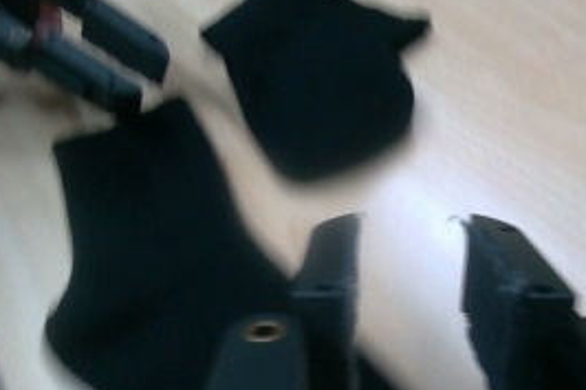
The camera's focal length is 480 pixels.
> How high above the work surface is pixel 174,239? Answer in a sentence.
Its height is 0.0 cm.
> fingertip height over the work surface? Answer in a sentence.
The drop is 7.1 cm.
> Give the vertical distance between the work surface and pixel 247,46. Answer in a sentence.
Its height is 1.7 cm.
